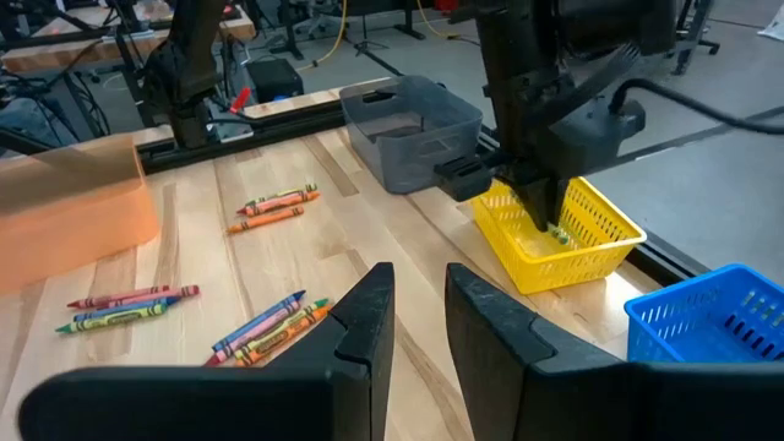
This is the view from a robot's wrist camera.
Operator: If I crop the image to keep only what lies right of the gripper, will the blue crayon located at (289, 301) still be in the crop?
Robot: no
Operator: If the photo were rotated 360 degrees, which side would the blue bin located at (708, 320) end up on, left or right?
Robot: right
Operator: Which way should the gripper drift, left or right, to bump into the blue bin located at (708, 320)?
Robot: right
